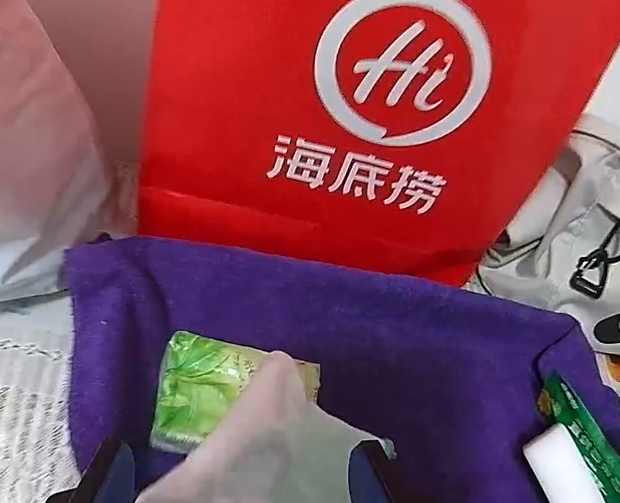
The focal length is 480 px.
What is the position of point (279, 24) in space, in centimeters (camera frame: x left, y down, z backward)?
(1.0, -10.0, -19.0)

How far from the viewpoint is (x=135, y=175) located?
0.27 m

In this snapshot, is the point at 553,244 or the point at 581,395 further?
the point at 553,244

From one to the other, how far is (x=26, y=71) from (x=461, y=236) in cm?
25.3

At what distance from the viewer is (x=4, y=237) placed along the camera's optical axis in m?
0.18

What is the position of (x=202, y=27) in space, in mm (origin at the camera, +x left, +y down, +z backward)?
(43, -100, -188)

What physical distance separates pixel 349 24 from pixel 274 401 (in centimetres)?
16.2

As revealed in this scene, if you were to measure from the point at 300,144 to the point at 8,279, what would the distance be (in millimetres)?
160

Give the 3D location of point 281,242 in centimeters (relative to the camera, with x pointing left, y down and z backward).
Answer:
(1.7, -0.5, -27.8)

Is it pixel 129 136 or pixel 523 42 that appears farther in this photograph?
pixel 129 136

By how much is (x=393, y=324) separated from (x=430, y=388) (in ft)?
0.15

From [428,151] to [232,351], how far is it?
144mm

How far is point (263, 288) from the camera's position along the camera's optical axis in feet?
0.85

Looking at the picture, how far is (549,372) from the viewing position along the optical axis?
312mm

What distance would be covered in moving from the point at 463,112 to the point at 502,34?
0.154 feet

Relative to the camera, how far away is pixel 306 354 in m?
0.26

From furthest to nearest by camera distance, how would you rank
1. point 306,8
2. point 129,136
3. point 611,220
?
1. point 611,220
2. point 129,136
3. point 306,8

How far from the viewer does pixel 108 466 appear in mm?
90

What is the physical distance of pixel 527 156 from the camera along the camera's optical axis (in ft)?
0.82

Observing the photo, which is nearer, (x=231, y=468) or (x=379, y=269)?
(x=231, y=468)

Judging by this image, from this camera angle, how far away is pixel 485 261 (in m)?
0.38

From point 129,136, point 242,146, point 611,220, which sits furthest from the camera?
point 611,220

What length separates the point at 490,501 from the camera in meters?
0.24
